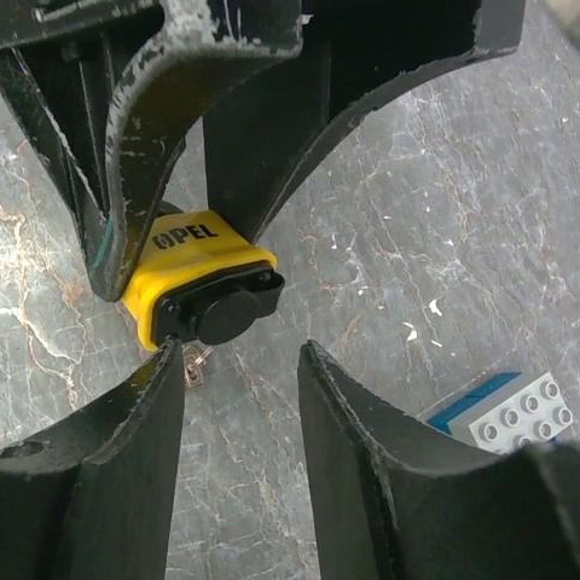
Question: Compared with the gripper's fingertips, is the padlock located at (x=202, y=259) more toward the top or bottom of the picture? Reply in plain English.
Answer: The padlock located at (x=202, y=259) is closer to the top edge than the gripper's fingertips.

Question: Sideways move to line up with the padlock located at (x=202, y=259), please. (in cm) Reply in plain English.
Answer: The side offset from the fingertips to the padlock located at (x=202, y=259) works out to 1.2 centimeters left.

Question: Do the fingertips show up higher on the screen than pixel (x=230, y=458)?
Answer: Yes.

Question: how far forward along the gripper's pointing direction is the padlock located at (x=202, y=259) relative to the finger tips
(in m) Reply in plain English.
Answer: Looking down the gripper's axis, the fingertips are behind the padlock located at (x=202, y=259) by 0.028 meters.

